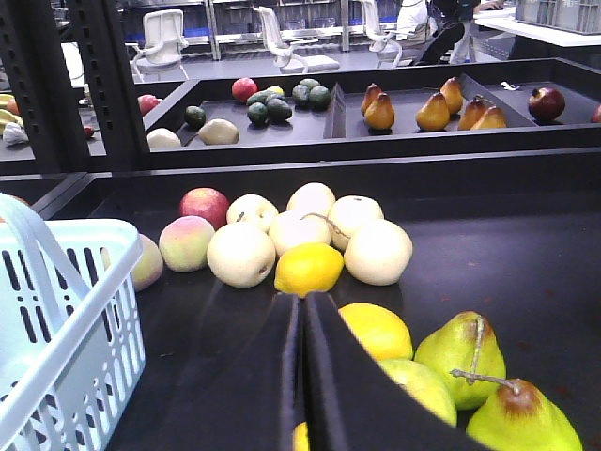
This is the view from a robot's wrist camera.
How far is the basket at (x=71, y=349) beyond where the jaws currently end, along the gripper axis, in millimeters? Number only. Answer: 153
if the hand moves 700 mm straight ahead, does it still fall short of the lemon at (x=310, y=267) Answer: no
Tell me the up/down offset of the basket at (x=71, y=349) relative to the end effector's line of sight in the wrist image. Answer in millimeters. Number only. Use signs: + is down. Answer: 122
Say whether the arm needs to shift left or right to align with the lemon at (x=310, y=267). Answer: right
